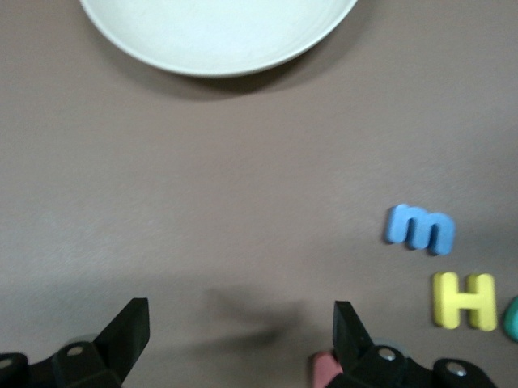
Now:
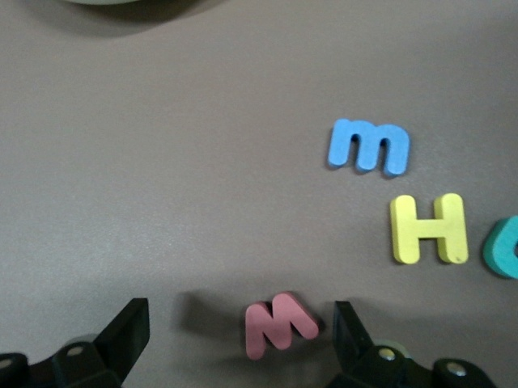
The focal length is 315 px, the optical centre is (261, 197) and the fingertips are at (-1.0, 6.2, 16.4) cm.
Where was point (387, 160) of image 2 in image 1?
[436, 241]
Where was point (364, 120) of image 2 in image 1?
[420, 207]
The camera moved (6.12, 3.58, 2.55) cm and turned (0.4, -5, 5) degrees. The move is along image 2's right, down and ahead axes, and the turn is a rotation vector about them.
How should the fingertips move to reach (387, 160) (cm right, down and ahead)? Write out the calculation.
Same point in image 1: (436, 241)
Lens distortion: small
Corrected for the turn = (436, 241) rotated by (-0.4, 5, -5) degrees = (478, 228)
Disparity in x = 478 − 387 = 91 px
Pixels from centre = 478 − 261 = 217 px
Depth = (focal length × move right − pixels from centre × move ahead) ÷ disparity = (315 × 6.12 − 217 × 2.55) ÷ 91 = (1927.8 − 553.35) ÷ 91 = 1374.45 ÷ 91 = 15.1 cm
Right of the camera = (x − centre x) × depth ÷ focal length = (387 − 261) × 15.1 ÷ 315 = 6.0 cm
Down from the camera = (y − centre y) × depth ÷ focal length = (160 − 197) × 15.1 ÷ 315 = -1.8 cm
Offset = (right, down, depth) − fingertips = (6.0, -1.8, 15.1) − (-1.0, 6.2, 16.4) = (7.0, -8.0, -1.3) cm
Between the fingers? no
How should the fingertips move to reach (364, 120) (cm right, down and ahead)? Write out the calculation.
Same point in image 1: (420, 207)
Lens distortion: small
Corrected for the turn = (420, 207) rotated by (-0.4, 5, -5) degrees = (457, 194)
Disparity in x = 457 − 364 = 93 px
Pixels from centre = 457 − 261 = 196 px
Depth = (focal length × move right − pixels from centre × move ahead) ÷ disparity = (315 × 6.12 − 196 × 2.55) ÷ 93 = (1927.8 − 499.8) ÷ 93 = 1428 ÷ 93 = 15.4 cm
Right of the camera = (x − centre x) × depth ÷ focal length = (364 − 261) × 15.4 ÷ 315 = 5.0 cm
Down from the camera = (y − centre y) × depth ÷ focal length = (120 − 197) × 15.4 ÷ 315 = -3.8 cm
Offset = (right, down, depth) − fingertips = (5.0, -3.8, 15.4) − (-1.0, 6.2, 16.4) = (6.0, -10.0, -1.0) cm
Between the fingers? no
